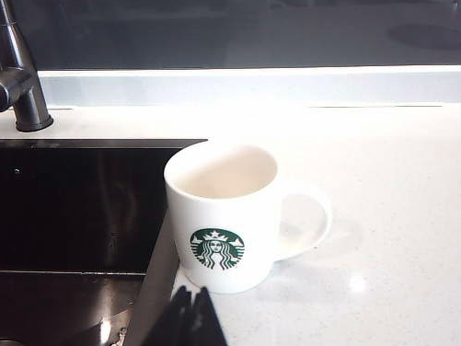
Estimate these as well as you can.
Prompt: Ranking the objects by how close they appear to the image's bottom edge, closest first, does the faucet rank above the mug?
Response: no

Prompt: Plotting raw top-origin pixel (x, y) centers on a standard y-up chart, which point sits nearer the chart's top, the faucet or the mug?
Response: the mug

Prompt: Suppose a sound pulse were emitted from the camera. Which would it hit sooner, the faucet or the mug?
Response: the mug

Prompt: In a left-to-right scan of the image, is the faucet met before or after the midpoint?
Response: before

Prompt: Suppose the picture is reflected across a vertical line. Would the faucet then sit to the right or left of the mug?
Response: right

Prompt: Raising the minimum range of a depth filter until one of the mug or the faucet is dropped, which goes first?
Response: the mug

